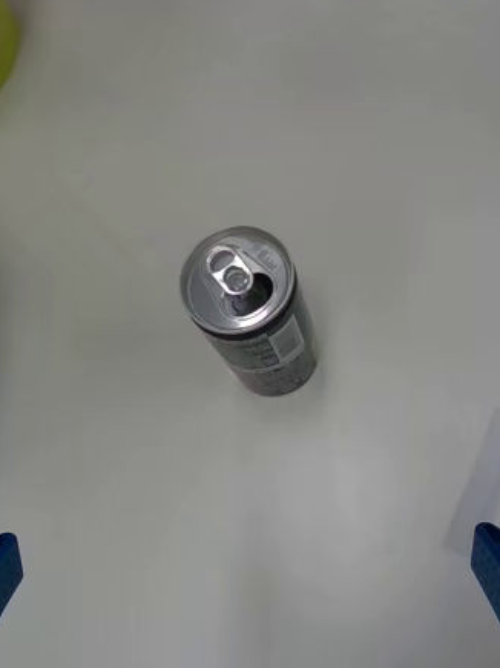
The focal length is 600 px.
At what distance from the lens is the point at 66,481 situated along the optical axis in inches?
14.33

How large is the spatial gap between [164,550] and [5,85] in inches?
15.37

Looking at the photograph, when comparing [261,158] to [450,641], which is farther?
[261,158]

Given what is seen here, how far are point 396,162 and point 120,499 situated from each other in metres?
0.273

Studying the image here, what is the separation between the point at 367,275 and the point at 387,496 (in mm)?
133

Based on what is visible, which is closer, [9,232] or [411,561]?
[411,561]

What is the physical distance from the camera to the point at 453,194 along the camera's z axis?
1.238 ft

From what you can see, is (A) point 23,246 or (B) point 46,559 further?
(A) point 23,246

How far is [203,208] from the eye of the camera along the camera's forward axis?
1.357 feet

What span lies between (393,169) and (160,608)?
30.2cm

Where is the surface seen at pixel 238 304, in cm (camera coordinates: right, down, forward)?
(-0.5, -1.2, 26.6)

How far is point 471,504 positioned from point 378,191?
200mm

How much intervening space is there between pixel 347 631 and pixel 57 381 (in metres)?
0.232

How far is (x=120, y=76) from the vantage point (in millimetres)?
473

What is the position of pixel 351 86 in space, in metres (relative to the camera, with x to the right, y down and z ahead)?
(0.070, -0.168, 0.423)

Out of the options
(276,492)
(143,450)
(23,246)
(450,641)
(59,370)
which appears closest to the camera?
(450,641)

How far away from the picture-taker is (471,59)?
41.0 centimetres

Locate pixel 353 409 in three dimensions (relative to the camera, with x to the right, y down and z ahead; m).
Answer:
(0.059, 0.043, 0.343)

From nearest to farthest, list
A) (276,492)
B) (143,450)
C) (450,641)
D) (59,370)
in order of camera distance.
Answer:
(450,641) < (276,492) < (143,450) < (59,370)

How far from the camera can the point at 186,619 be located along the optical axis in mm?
320

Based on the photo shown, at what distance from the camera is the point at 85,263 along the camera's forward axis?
418mm

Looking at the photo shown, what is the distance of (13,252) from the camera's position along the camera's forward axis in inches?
17.14

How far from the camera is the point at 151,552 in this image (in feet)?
1.109
